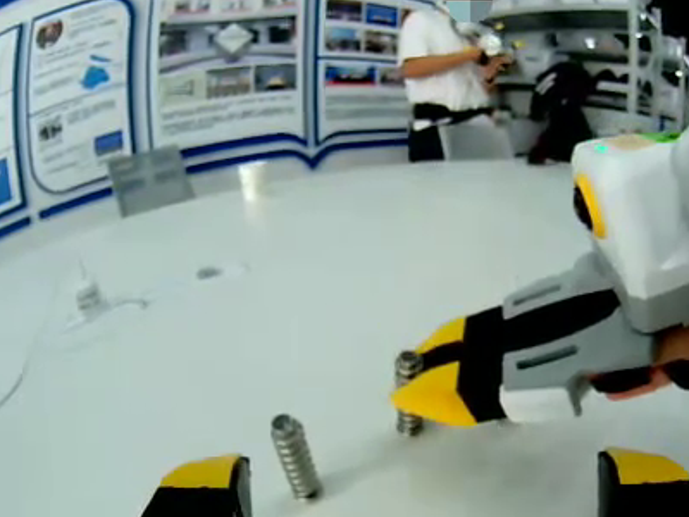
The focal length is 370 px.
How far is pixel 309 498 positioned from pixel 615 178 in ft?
0.666

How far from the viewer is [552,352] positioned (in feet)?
0.420

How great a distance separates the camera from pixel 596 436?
16.8 cm

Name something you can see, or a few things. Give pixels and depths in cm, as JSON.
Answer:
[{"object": "person", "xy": [443, 37], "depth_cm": 136.4}]

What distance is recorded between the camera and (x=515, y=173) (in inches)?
44.06

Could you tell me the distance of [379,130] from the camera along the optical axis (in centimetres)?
249.6

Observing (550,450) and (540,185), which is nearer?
(550,450)

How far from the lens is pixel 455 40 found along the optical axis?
1375mm

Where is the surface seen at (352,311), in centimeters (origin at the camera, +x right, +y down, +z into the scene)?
(0.7, 5.0, 34.9)

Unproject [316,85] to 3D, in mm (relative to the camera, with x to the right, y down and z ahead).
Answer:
(-221, -1101, 2157)

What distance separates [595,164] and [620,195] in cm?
1.7

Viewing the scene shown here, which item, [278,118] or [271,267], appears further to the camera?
[278,118]

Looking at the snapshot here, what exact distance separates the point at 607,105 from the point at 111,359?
3.806 meters

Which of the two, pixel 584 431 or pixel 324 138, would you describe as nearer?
pixel 584 431

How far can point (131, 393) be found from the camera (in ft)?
0.824

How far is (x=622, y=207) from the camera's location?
9.1cm

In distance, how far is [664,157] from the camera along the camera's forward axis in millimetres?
83

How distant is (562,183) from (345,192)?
0.675m
